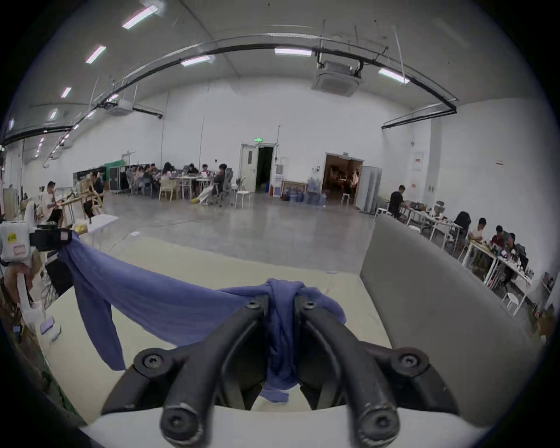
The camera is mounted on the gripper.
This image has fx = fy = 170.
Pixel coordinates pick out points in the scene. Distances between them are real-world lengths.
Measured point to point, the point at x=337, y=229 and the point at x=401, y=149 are 541 cm apart.
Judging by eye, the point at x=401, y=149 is 550 cm from the camera.
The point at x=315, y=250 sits 283 cm from the camera.
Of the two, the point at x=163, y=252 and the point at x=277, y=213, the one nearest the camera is the point at x=163, y=252.
